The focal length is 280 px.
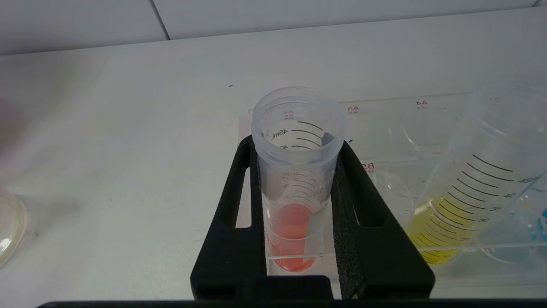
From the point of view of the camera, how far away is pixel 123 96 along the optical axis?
28.2 centimetres

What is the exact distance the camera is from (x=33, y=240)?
20.9cm

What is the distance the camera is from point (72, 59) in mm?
321

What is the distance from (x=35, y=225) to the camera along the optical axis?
21.4 cm

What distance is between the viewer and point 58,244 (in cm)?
20.5

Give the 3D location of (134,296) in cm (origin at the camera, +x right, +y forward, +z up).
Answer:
(-9.1, 18.3, -9.6)

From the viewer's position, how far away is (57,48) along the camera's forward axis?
0.321 m

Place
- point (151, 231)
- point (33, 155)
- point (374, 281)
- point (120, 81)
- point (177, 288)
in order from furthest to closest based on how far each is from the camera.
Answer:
point (120, 81) → point (33, 155) → point (151, 231) → point (177, 288) → point (374, 281)

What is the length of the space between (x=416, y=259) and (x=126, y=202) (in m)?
0.214

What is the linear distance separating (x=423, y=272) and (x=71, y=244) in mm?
236

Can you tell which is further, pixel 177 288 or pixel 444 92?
pixel 444 92

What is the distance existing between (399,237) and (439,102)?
221 millimetres

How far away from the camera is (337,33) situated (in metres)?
0.307

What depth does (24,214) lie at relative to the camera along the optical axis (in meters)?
0.217

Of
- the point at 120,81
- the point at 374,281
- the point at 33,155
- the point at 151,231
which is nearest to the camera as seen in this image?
the point at 374,281

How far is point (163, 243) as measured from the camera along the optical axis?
0.656 ft

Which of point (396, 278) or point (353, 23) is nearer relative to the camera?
point (396, 278)

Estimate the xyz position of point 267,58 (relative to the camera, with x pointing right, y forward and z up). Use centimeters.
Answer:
(-0.4, 29.4, 10.0)

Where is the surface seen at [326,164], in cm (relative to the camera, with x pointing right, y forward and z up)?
(2.0, 10.0, -0.5)

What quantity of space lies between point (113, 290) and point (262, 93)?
0.198 m

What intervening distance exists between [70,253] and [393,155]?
258 mm

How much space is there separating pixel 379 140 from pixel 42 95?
1.132 feet
